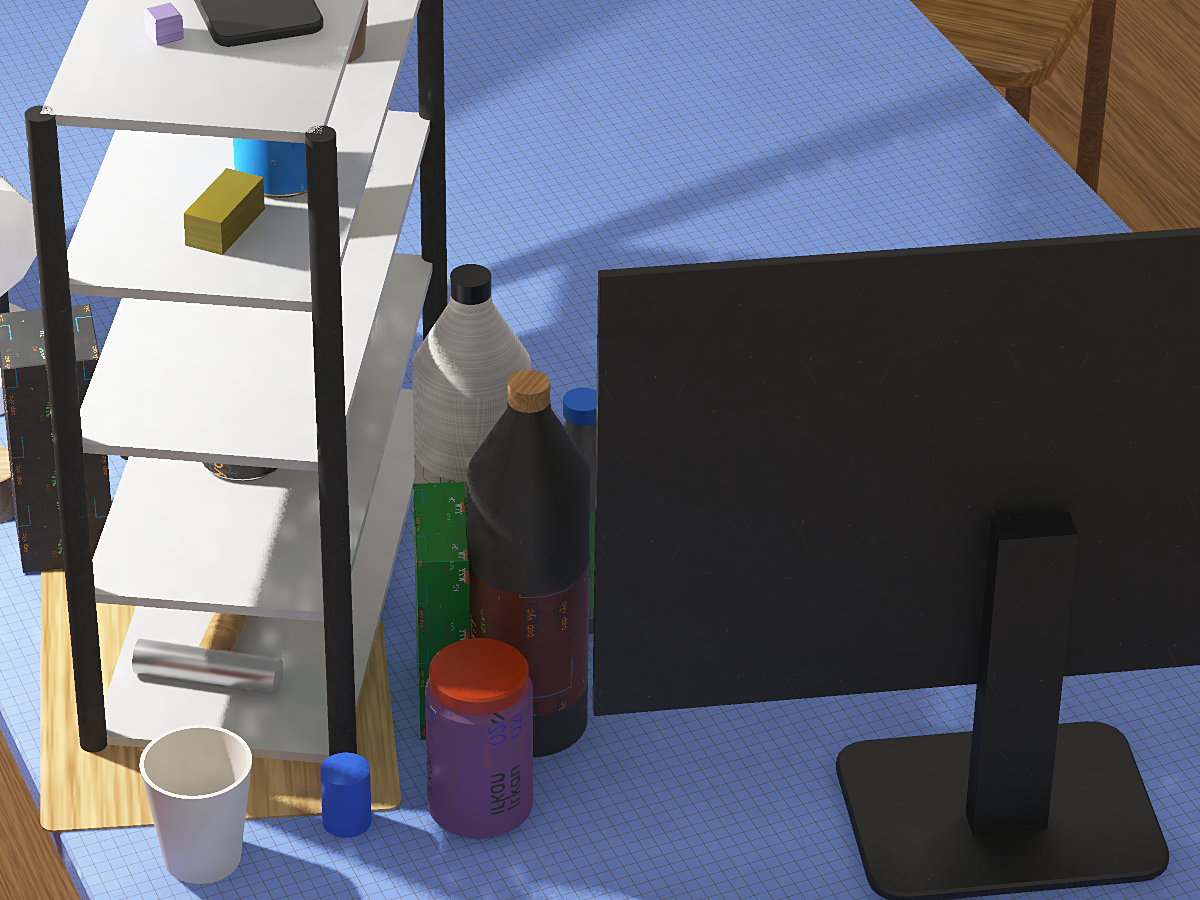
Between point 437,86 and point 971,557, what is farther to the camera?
point 437,86

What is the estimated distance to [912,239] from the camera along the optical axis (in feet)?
11.56

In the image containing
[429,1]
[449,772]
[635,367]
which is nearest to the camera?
[635,367]

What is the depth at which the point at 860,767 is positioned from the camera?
115.81 inches

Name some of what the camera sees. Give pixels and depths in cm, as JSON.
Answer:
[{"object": "cylinder", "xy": [346, 795], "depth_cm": 286.2}, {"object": "block", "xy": [224, 211], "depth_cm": 274.3}]

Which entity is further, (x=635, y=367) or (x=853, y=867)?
(x=853, y=867)

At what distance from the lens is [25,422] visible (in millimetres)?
3042

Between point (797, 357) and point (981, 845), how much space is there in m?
0.44

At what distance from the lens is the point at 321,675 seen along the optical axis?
9.903ft

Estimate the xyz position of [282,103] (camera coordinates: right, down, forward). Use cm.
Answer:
(-21.0, -23.0, 265.2)

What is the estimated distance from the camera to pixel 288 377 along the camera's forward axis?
2.87 meters

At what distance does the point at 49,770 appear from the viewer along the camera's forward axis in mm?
2941

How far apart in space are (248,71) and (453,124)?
98.9cm

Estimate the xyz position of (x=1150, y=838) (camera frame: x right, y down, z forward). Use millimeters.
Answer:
(397, 280, 2883)

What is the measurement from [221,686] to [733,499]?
1.654 ft

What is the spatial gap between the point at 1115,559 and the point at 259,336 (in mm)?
638

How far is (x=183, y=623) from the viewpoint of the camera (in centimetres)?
306.6

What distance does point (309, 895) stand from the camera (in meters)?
2.84
